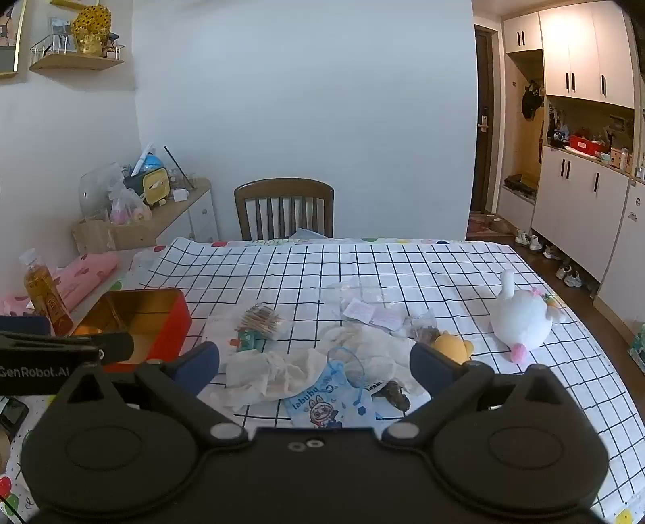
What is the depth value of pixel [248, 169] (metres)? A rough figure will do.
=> 1.30
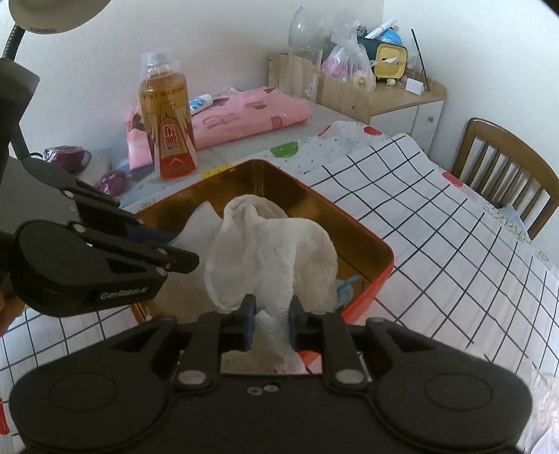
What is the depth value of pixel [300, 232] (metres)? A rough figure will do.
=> 0.16
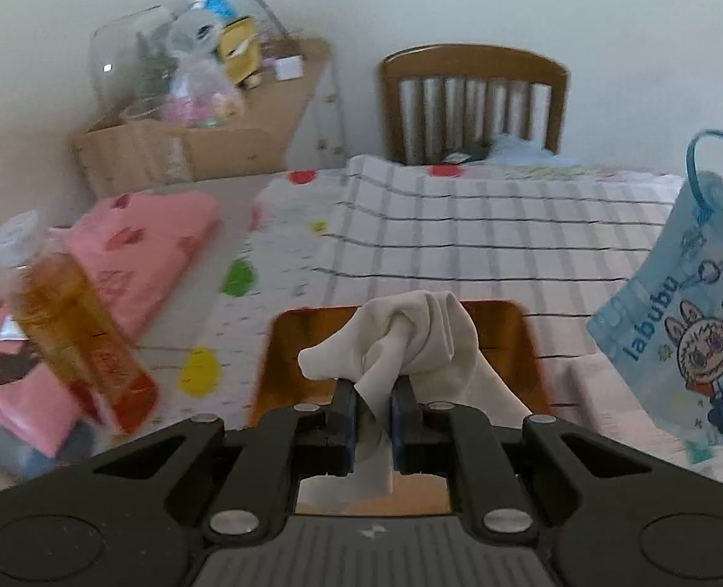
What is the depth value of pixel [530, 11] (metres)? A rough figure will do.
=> 0.95
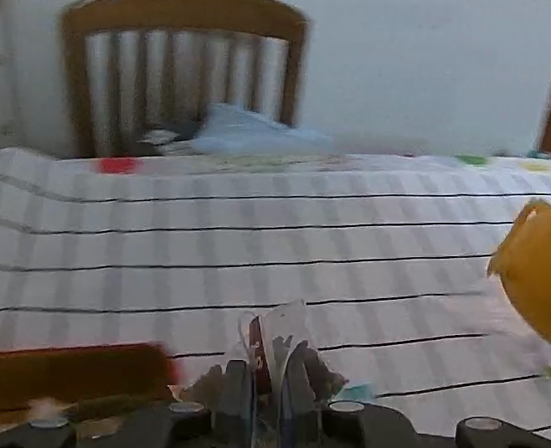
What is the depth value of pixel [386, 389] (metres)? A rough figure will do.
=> 0.41
